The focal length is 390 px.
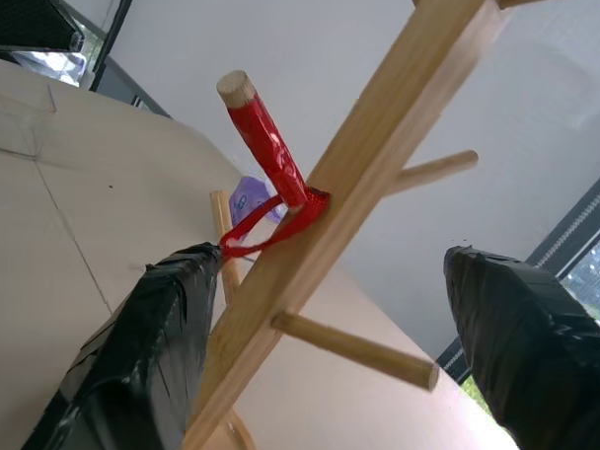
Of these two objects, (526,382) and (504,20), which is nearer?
(526,382)

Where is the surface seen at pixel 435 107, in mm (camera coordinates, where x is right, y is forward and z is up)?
(40, 114, 35)

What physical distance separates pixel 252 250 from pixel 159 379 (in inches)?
2.87

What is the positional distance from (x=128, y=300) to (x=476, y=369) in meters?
0.072

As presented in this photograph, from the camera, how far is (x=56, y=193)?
34.7cm

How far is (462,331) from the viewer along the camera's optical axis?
94mm

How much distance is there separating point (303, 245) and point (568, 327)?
0.075 m

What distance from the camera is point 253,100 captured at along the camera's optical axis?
0.090 metres

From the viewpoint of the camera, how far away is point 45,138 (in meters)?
0.415

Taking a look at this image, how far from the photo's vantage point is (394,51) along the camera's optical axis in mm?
115

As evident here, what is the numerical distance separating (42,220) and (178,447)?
309mm

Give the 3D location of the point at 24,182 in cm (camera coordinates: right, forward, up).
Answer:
(-24.6, 33.7, 3.8)

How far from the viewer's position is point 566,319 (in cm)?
6.3

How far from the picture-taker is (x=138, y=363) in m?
0.056

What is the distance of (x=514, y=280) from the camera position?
0.074 metres

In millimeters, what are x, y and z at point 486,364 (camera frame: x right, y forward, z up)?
(38, 80, -29)

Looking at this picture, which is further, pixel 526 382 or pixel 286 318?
pixel 286 318

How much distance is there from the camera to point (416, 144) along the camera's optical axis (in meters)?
0.119

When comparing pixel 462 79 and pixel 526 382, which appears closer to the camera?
pixel 526 382

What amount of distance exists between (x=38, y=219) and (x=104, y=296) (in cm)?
9.6
